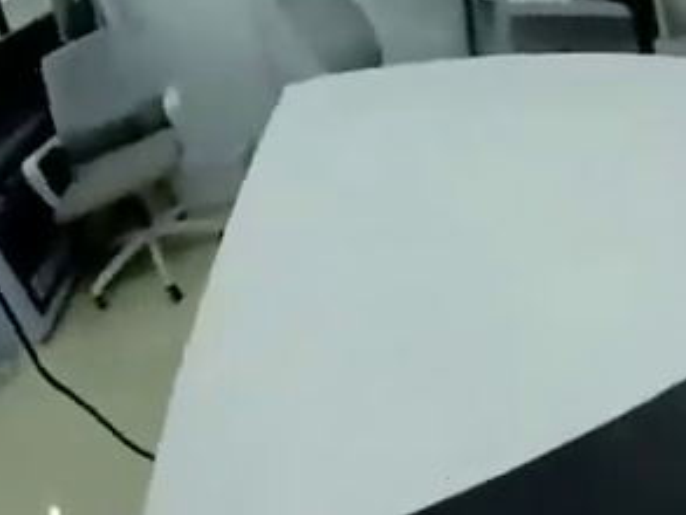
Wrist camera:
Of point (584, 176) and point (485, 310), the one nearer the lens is point (485, 310).
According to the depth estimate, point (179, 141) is 165.0cm from the camera.
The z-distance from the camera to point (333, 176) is 47.4cm.
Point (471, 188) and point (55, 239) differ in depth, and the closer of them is point (471, 188).
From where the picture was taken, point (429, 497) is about 19.7cm away.
